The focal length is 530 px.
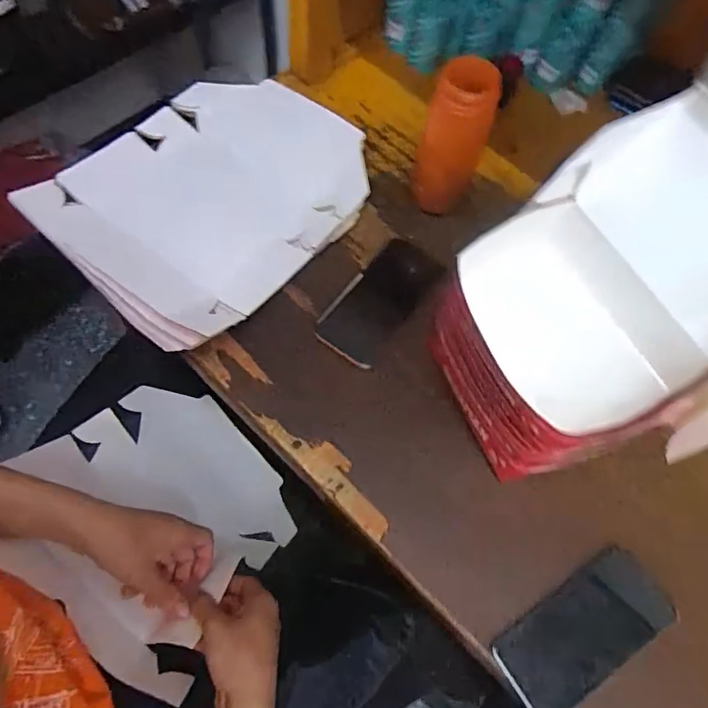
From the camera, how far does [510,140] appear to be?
2.923 ft

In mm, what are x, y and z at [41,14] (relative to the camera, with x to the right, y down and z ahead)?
(-665, -723, 1128)

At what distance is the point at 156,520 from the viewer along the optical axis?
1.722 ft

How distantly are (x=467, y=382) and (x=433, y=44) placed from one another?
22.16 inches

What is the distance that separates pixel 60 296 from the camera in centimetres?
138.9

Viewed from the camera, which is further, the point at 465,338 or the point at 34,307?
the point at 34,307

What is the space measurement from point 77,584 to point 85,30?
3.847ft

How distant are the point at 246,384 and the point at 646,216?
40.3 centimetres

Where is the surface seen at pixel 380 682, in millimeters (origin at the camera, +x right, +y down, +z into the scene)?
(29, 357, 571)

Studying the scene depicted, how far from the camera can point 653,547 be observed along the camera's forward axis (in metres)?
0.519

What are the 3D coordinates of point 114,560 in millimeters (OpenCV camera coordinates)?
(-225, 194, 492)

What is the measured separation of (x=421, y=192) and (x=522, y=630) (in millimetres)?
479

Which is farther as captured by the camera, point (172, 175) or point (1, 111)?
point (1, 111)

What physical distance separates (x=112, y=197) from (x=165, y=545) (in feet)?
1.339

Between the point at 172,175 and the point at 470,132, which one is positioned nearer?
the point at 470,132

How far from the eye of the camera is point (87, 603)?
49.3 centimetres

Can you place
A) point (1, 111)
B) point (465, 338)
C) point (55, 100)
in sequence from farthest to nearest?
point (55, 100) → point (1, 111) → point (465, 338)

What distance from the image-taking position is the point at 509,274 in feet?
1.483

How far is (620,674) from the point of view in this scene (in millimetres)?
477

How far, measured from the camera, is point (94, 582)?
508 mm

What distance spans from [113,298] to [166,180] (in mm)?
189

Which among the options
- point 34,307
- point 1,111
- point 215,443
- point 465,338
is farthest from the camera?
point 34,307

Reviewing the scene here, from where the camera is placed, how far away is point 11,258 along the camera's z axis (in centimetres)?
133.0
